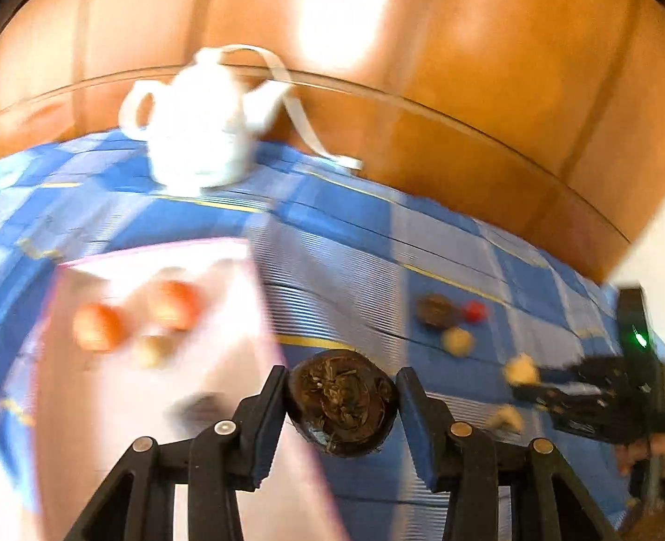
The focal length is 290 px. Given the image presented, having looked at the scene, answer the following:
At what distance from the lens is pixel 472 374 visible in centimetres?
24.9

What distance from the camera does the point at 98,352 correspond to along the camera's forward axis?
166 millimetres

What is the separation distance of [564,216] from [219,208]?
68.3cm

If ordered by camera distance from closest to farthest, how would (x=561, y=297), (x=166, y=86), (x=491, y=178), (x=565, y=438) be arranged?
(x=565, y=438)
(x=166, y=86)
(x=561, y=297)
(x=491, y=178)

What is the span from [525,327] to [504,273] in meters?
0.108

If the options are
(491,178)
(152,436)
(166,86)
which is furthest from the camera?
(491,178)

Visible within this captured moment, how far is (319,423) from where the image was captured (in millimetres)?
93

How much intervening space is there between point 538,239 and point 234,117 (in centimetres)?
65.0

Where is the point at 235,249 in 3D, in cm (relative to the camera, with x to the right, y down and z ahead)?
(-8.9, -2.1, 25.3)

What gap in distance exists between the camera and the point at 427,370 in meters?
0.241

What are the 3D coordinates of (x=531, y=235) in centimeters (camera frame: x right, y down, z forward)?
(45.0, -9.2, 53.6)

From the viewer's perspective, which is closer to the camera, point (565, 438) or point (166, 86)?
point (565, 438)

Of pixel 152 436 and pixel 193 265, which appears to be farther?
pixel 193 265

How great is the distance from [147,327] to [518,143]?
2.031ft

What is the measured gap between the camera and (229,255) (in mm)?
256

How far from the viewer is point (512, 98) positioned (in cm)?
36.8

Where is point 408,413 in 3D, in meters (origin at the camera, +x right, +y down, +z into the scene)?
(0.027, 0.050, 0.089)

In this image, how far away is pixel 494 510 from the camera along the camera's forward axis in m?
0.038

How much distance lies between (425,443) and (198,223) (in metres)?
0.320

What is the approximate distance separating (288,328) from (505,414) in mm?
201

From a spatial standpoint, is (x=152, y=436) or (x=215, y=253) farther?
(x=215, y=253)

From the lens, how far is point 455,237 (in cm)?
43.5

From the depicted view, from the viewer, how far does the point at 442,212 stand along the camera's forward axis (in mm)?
490
